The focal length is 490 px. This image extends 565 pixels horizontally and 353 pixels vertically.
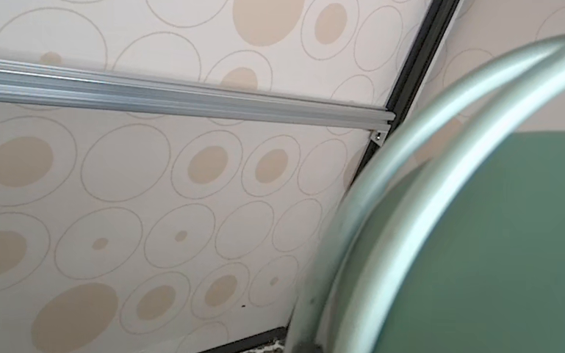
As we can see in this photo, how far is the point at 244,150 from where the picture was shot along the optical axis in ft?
2.342

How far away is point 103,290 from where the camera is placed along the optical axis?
71.1 cm

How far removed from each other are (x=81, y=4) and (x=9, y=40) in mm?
68

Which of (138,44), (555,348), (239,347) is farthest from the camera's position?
(239,347)

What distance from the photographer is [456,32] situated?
769 mm

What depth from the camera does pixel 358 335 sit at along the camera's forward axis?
0.076 meters

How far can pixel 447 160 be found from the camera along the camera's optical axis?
0.076 meters

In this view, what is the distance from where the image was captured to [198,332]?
0.879 metres

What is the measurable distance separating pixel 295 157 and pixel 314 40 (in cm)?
18.7

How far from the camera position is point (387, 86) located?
0.817 metres

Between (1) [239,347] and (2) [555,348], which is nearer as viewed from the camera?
(2) [555,348]

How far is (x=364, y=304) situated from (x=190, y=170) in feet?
2.022

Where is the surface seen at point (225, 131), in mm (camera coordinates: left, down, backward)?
(72, -61, -676)

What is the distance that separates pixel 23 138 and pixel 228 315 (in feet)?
1.593

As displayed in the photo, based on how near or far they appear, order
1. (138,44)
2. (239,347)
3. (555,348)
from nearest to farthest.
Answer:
(555,348)
(138,44)
(239,347)

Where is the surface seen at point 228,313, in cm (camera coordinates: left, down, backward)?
(8.3, 20.7, -89.9)

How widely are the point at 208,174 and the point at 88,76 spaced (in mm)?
236

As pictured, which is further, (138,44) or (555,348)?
(138,44)

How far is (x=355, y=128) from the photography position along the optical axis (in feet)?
2.629

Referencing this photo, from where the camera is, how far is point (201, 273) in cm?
80.5

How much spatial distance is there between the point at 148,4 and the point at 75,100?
0.380 ft

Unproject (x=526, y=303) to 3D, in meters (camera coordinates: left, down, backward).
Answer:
(-0.034, 0.016, -0.068)
